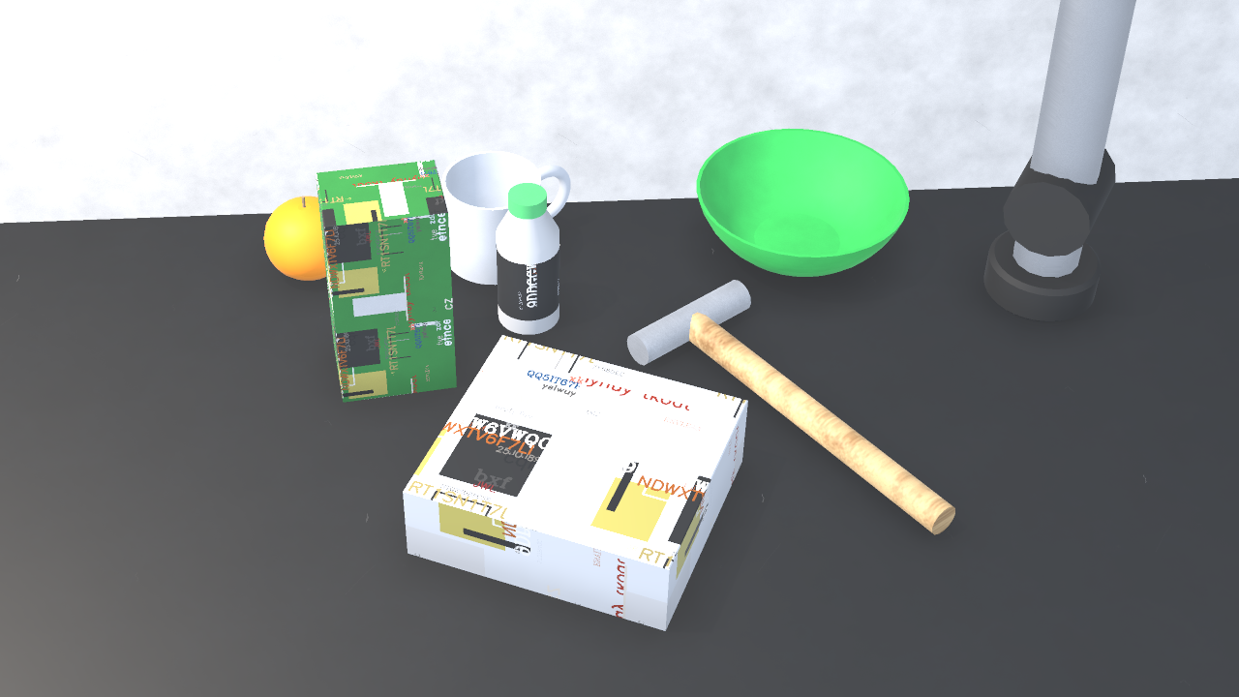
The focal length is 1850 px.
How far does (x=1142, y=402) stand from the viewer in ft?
4.778

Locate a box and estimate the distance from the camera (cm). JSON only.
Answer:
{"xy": [388, 279], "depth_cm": 136.3}

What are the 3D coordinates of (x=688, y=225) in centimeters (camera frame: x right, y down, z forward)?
(6.0, -10.8, 161.1)

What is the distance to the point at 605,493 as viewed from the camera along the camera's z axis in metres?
1.280

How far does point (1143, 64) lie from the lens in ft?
6.577

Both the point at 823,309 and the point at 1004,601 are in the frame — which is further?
the point at 823,309

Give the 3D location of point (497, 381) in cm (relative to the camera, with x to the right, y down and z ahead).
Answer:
(-9.0, 2.5, 136.1)

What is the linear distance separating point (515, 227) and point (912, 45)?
0.691 metres

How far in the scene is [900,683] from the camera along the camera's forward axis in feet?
4.082

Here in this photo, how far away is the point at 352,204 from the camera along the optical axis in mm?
1338

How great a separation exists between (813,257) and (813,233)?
0.365 feet

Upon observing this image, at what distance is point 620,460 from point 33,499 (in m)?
0.433

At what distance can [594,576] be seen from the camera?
4.140 feet

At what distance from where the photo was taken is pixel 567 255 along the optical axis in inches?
62.06

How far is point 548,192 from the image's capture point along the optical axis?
204.8 centimetres

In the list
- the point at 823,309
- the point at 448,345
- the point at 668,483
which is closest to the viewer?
the point at 668,483

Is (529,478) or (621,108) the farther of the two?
(621,108)

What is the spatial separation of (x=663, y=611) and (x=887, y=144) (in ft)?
3.030

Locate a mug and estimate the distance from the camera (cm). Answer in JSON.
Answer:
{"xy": [488, 190], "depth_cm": 157.6}
